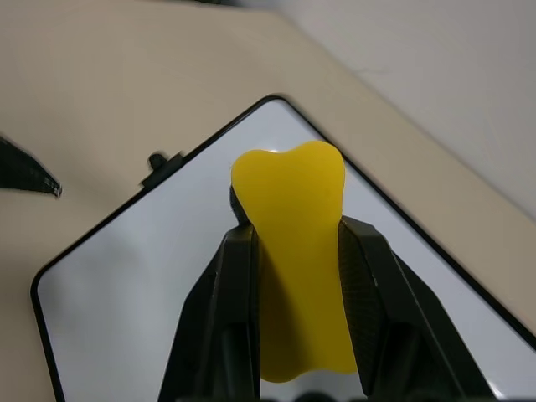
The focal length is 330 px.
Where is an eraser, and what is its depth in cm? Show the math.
Pixel: (293, 243)
Edge pixels: (285, 151), (313, 370)
Span in pixels = √((313 - 285)² + (370 - 151)²) = 221 px
Real span ≈ 6.3 cm
Depth = focal length · real span / span in pixels = 330 · 6.3 / 221 = 9.4 cm
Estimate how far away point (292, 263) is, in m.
0.10
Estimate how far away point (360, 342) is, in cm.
7.4
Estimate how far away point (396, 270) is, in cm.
6.9
